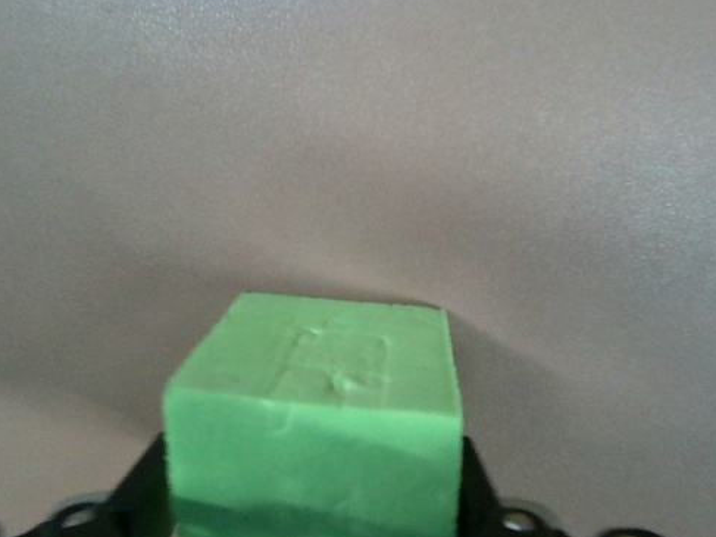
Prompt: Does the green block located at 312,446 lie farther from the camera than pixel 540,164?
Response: No.

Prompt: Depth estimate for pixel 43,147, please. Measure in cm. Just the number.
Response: 16.1

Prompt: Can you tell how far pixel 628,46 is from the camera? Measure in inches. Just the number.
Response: 5.6

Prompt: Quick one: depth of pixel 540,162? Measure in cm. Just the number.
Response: 15.2

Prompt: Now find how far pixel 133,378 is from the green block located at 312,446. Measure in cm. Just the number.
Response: 9.3

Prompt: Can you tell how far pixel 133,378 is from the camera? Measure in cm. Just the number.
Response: 17.9

